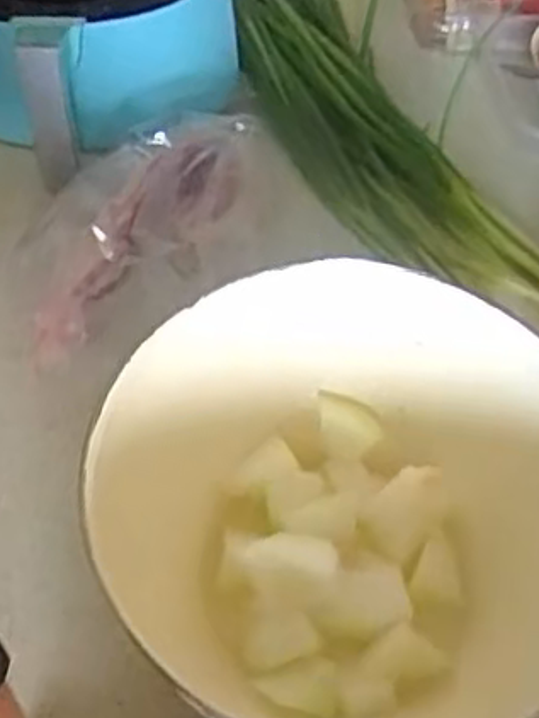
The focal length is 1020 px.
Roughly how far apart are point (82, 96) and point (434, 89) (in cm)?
32.8

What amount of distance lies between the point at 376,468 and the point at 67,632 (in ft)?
0.671

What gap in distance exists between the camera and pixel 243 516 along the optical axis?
616 millimetres

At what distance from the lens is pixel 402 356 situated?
601 millimetres

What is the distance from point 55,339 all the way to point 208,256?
0.124 metres

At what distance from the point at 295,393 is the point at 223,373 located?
0.179 feet

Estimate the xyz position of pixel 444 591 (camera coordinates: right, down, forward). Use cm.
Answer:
(9.8, 12.9, 60.2)

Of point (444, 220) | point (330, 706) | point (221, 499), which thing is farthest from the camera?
point (444, 220)

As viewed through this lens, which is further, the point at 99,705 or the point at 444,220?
the point at 444,220

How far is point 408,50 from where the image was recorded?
0.914 metres

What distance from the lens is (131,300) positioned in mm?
676

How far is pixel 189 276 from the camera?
0.713 m

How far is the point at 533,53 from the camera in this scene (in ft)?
2.733

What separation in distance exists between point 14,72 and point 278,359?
304mm

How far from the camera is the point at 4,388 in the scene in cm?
68.0

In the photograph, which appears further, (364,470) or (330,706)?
(364,470)

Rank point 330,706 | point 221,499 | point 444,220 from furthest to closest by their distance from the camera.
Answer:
point 444,220 > point 221,499 > point 330,706

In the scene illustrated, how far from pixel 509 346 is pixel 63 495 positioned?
0.282 metres

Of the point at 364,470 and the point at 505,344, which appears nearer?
the point at 505,344

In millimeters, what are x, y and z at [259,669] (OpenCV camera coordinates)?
(-6, 159, 555)

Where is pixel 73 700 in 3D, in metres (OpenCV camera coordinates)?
(-0.105, 0.180, 0.565)

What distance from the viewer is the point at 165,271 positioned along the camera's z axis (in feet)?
2.301

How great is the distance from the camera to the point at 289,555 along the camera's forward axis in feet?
1.840
